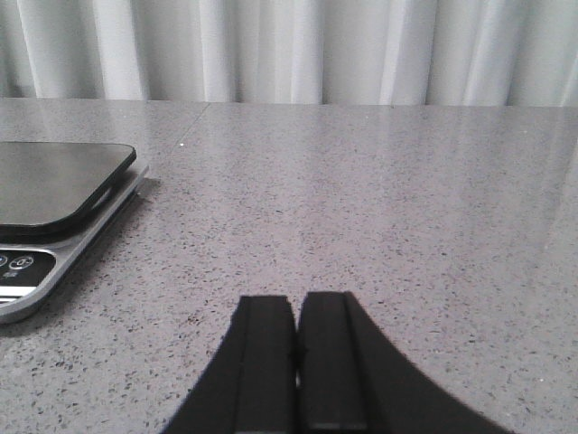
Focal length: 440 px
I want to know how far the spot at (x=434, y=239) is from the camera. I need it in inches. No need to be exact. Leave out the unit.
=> 13
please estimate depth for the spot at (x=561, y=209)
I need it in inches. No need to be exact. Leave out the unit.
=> 15
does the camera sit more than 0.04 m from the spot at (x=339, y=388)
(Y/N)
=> Y
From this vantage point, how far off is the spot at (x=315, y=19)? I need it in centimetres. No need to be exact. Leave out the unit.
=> 64
